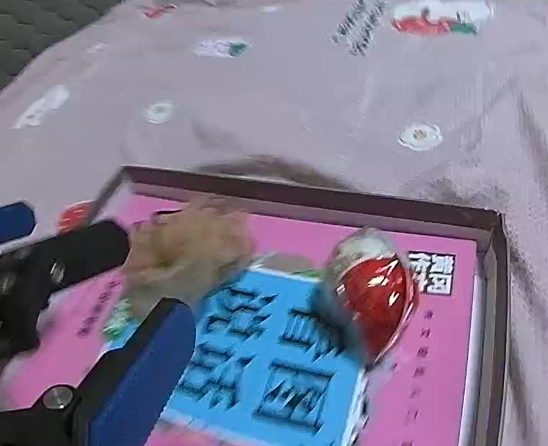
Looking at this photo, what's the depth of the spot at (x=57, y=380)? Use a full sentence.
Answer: The camera depth at the spot at (x=57, y=380) is 10.7 inches.
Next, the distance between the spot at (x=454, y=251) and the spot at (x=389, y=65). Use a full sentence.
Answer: The real-world distance between the spot at (x=454, y=251) and the spot at (x=389, y=65) is approximately 10.2 inches.
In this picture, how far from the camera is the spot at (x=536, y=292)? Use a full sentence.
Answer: Seen from the camera, the spot at (x=536, y=292) lies at a depth of 9.5 inches.
